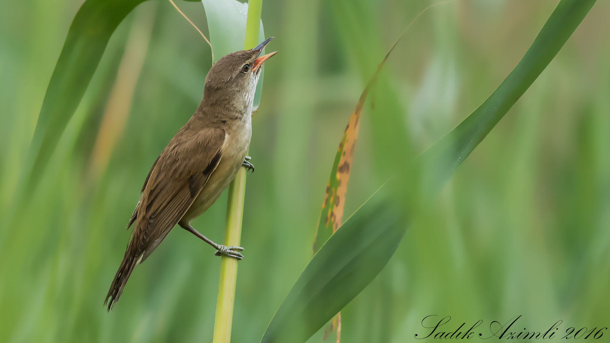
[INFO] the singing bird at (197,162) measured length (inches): 8
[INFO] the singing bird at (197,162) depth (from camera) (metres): 0.30
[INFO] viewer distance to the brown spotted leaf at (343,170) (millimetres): 262
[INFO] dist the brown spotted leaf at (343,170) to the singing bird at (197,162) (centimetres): 9
